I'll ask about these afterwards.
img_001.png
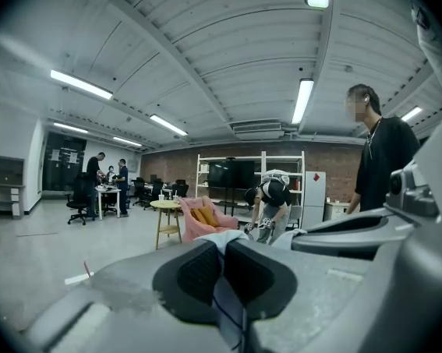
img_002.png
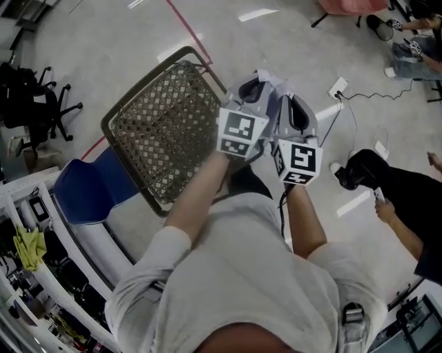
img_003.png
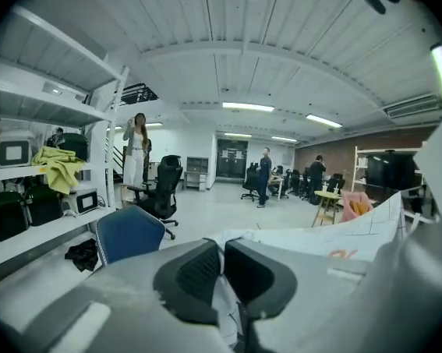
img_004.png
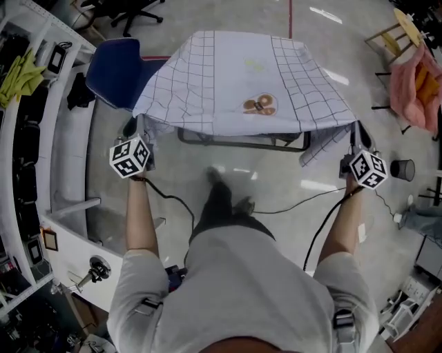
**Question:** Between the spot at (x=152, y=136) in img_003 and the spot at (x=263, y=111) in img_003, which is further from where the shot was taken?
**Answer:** The spot at (x=152, y=136) in img_003

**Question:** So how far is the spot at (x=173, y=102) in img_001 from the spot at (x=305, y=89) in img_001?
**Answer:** 8.2 feet

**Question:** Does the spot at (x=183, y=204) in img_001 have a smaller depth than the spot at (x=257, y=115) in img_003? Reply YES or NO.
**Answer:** YES

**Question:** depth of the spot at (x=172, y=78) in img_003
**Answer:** 6.2 feet

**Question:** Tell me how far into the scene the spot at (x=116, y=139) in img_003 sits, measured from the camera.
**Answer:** 12.4 feet

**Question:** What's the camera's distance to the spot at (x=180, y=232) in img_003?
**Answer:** 5.2 feet

